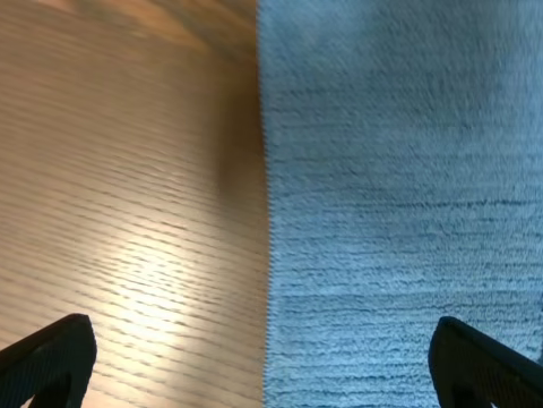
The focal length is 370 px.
Forward distance along the gripper's pointing direction, fingertips to the cloth at (440,101) (centimeters)? Format: JSON
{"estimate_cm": 9.6}
What's the planar correction from the current tool axis to the cloth at (440,101) (centimeters)? Format: JSON Positive means right and down.
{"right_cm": 8.2, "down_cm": -4.2}
